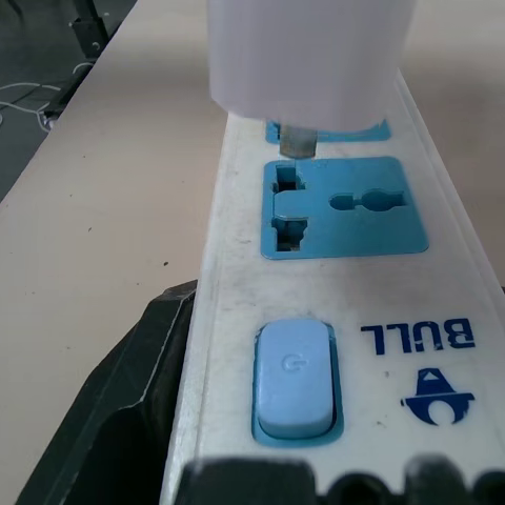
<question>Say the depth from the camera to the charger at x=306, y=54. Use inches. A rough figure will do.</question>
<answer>2 in</answer>
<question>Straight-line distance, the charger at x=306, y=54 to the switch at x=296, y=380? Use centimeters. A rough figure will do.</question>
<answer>5 cm</answer>
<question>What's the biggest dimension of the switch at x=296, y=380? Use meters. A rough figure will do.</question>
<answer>0.02 m</answer>
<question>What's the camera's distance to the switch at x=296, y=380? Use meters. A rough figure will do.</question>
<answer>0.06 m</answer>
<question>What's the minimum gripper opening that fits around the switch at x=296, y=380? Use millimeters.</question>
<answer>12 mm</answer>
